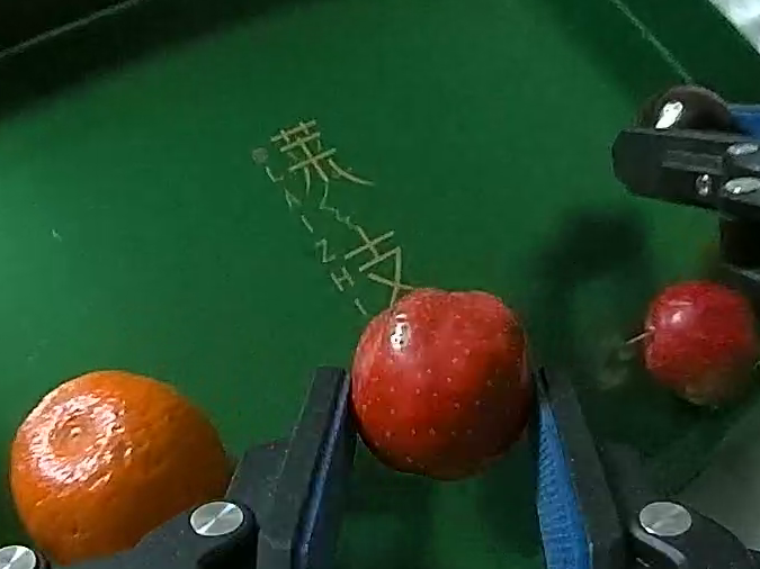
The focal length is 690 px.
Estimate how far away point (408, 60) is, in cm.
22.5
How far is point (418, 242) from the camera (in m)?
0.191
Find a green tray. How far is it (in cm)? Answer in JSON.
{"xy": [184, 144], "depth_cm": 19.0}
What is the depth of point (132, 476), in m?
0.112
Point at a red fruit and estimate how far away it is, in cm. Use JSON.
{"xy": [440, 372], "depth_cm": 10.4}
